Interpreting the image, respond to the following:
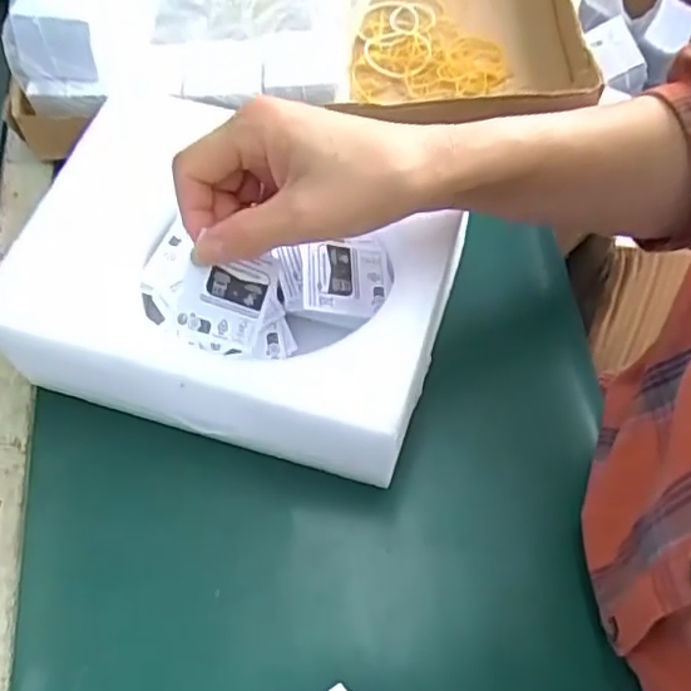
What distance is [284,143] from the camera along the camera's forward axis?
32.7 centimetres

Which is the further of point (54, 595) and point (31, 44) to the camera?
point (31, 44)

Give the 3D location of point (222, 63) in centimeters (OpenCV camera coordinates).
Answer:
(-8.3, -18.8, 49.9)

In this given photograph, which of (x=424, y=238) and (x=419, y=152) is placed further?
(x=424, y=238)

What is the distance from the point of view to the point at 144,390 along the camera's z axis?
38.5 centimetres

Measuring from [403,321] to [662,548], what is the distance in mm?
170

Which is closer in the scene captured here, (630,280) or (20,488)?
(20,488)

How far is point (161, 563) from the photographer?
1.250 ft

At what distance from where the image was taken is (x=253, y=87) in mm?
502

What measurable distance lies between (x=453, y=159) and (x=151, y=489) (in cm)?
24.2

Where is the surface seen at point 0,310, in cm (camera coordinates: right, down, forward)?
(-17.9, -1.7, 37.1)

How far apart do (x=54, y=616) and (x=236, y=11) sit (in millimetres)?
384

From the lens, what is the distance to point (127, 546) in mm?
384

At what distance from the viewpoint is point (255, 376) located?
354 millimetres

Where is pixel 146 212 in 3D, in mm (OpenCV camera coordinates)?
(-121, -79, 439)

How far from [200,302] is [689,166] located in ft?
0.90

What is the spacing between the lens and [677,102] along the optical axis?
0.39m

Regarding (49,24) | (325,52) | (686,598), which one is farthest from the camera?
(325,52)

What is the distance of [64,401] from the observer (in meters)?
0.43

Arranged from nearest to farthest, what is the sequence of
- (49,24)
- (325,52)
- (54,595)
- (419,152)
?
(419,152), (54,595), (49,24), (325,52)

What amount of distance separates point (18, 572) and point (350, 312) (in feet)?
0.79

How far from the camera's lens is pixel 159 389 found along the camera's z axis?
0.38 meters

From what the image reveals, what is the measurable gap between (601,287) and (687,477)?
312mm
